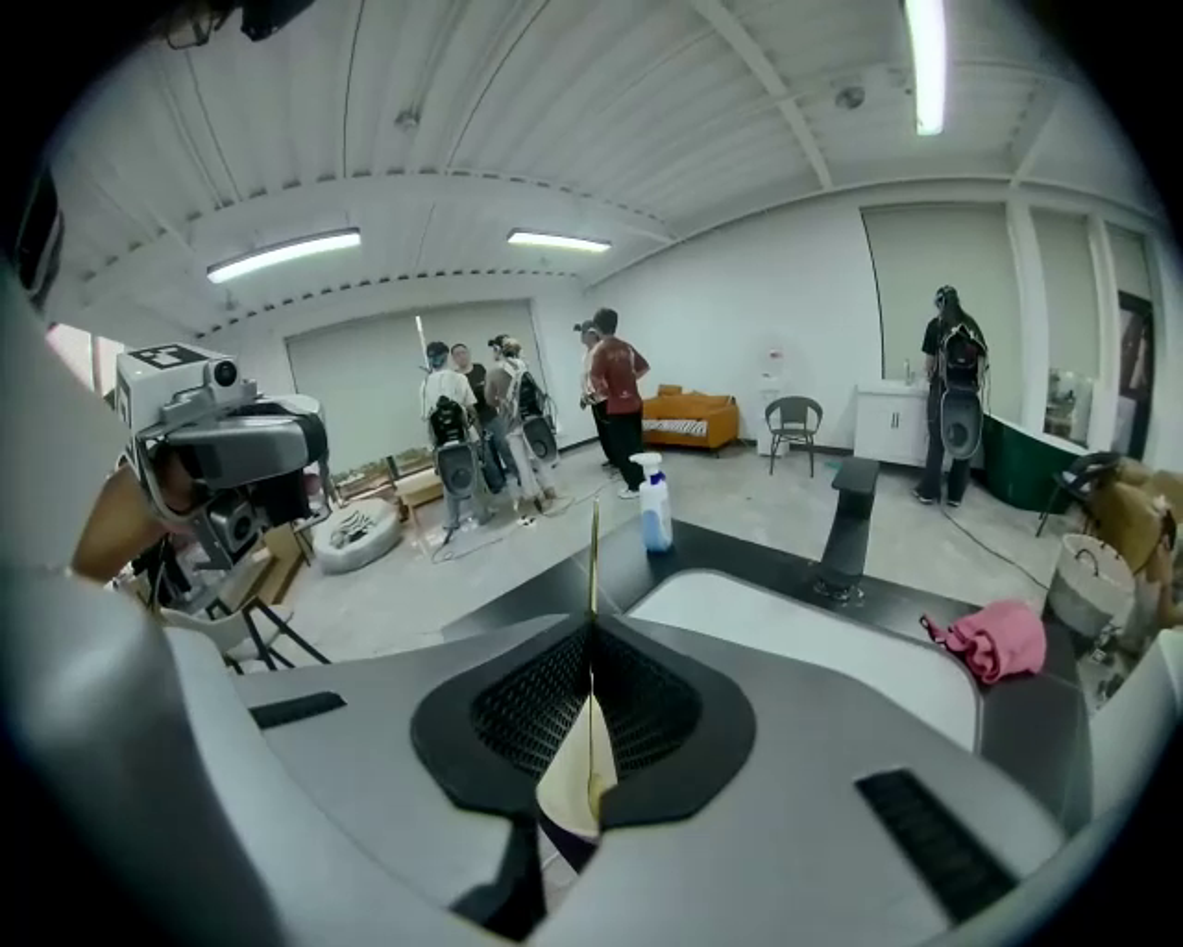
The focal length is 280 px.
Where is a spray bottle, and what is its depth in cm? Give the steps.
Location: (655, 504)
Endpoints: (647, 451), (660, 552)
Size in the image = sqrt((660 - 647)**2 + (552 - 451)**2) = 102 px
True size ~ 17.5 cm
Depth = focal length * true size / size in the image = 280 * 17.5 / 102 = 48.0 cm
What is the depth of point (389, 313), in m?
2.651
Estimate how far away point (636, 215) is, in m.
2.294
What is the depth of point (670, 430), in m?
3.306
